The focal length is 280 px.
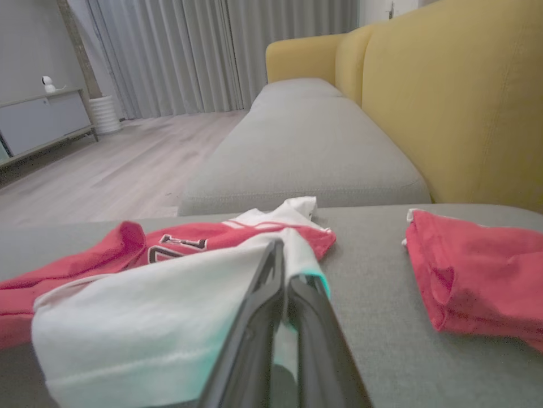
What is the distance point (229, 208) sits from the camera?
0.590 m

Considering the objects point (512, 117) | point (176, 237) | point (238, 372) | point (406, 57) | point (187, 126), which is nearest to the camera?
point (238, 372)

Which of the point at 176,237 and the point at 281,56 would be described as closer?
the point at 176,237

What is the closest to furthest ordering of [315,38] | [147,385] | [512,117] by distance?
1. [147,385]
2. [512,117]
3. [315,38]

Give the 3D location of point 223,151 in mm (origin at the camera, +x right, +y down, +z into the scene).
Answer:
(-133, -146, 802)

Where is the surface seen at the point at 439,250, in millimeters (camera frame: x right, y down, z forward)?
(139, 38, 221)

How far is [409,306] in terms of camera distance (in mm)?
231

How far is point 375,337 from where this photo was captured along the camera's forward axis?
209 mm

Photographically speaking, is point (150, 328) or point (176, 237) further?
point (176, 237)

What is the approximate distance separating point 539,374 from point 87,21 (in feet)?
14.302

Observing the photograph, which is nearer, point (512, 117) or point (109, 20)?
point (512, 117)

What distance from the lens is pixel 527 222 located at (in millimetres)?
358

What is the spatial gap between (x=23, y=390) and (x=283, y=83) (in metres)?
2.458

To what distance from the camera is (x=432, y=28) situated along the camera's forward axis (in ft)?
2.106

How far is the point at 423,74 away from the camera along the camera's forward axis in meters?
0.668

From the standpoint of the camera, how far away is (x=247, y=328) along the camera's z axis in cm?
6.5

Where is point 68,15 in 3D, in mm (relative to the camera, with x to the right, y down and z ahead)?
(-1959, -1819, 2806)

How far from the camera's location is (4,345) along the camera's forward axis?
225 mm

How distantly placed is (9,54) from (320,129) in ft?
9.352

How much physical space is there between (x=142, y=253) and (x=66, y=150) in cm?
302.9

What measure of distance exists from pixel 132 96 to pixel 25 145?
1.883 metres

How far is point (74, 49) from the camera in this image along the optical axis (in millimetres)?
2922

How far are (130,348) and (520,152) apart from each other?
592mm
